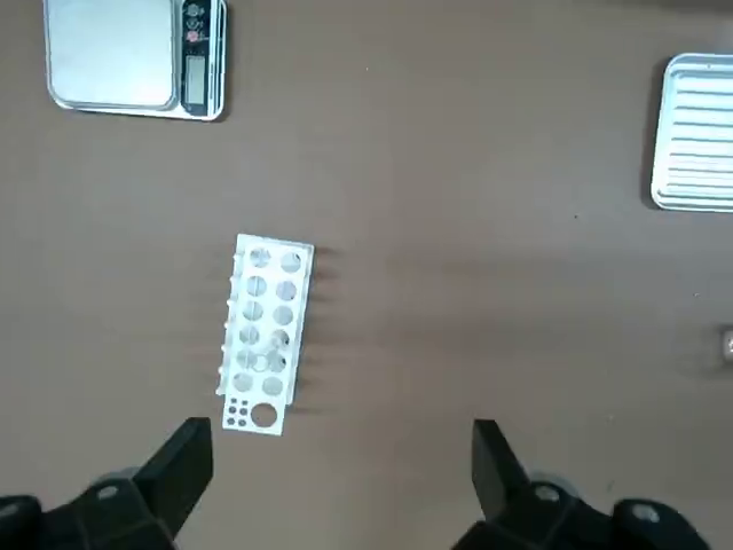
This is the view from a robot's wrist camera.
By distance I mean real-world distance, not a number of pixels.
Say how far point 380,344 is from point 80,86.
It's about 19.2 inches.

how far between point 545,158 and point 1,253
That's roughly 28.3 inches.

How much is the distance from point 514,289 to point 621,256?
About 6.1 inches apart.

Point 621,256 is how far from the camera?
Somewhere near 23.8 inches.

